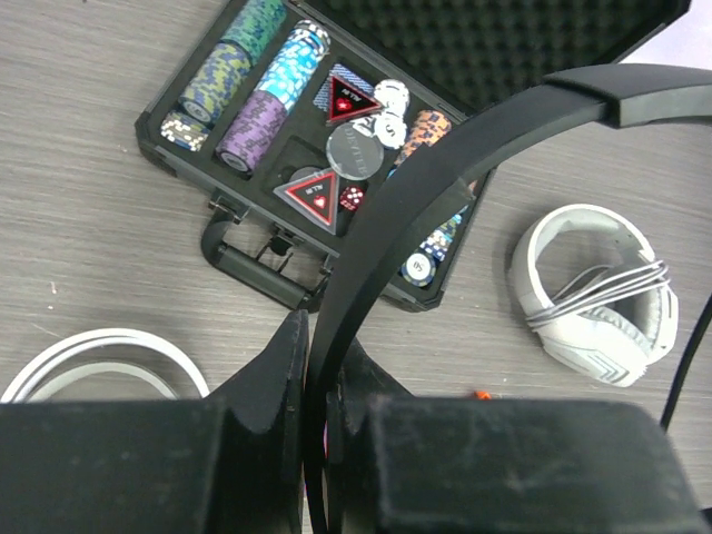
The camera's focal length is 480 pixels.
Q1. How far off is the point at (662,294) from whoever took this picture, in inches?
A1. approximately 22 in

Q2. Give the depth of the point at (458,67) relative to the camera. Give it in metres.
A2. approximately 0.51 m

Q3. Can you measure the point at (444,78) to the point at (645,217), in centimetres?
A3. approximately 38 cm

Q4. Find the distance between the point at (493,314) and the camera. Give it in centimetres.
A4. approximately 58 cm

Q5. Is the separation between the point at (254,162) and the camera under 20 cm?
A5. no

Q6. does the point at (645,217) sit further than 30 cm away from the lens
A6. yes

